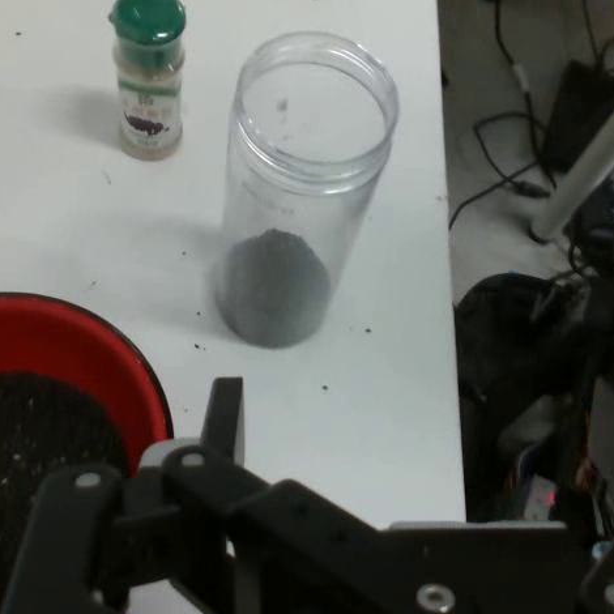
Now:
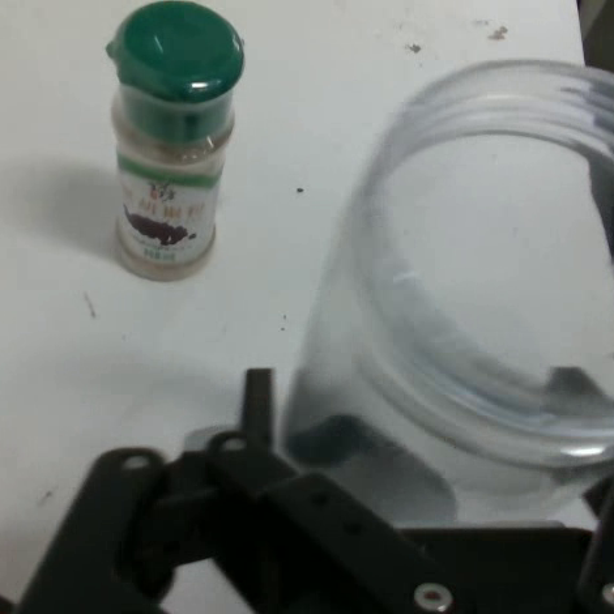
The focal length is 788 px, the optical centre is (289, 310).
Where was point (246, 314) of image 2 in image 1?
[205, 179]
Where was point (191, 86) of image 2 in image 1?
[157, 36]
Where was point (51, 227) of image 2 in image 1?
[78, 131]
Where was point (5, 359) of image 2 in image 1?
[59, 211]
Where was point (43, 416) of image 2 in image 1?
[85, 242]
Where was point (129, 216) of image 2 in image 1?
[127, 117]
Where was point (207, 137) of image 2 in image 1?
[168, 65]
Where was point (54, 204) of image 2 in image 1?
[78, 116]
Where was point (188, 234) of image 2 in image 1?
[164, 127]
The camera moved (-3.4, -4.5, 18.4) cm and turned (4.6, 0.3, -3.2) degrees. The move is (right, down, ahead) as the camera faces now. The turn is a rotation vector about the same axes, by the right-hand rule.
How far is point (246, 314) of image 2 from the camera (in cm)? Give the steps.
In image 1: (205, 179)
Lens distortion: small
Corrected for the turn = (205, 179) rotated by (-4.6, -0.3, 3.2) degrees = (207, 239)
Disparity in y = 239 - 314 = -75 px
Pixels from centre = 239 - 310 = -71 px
Depth = (focal length × move down - pixels from centre × move ahead) / disparity = (788 × (-4.5) - (-71) × 18.4) / (-75) = (-3546 - (-1306.4)) / (-75) = -2239.6 / (-75) = 29.9 cm
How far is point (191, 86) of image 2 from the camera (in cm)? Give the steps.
In image 1: (157, 36)
Lens distortion: small
Corrected for the turn = (157, 36) rotated by (-4.6, -0.3, 3.2) degrees = (169, 98)
Disparity in x = 169 - 191 = -22 px
Pixels from centre = 169 - 289 = -120 px
Depth = (focal length × move right - pixels from centre × move ahead) / disparity = (788 × (-3.4) - (-120) × 18.4) / (-22) = (-2679.2 - (-2208)) / (-22) = -471.2 / (-22) = 21.4 cm
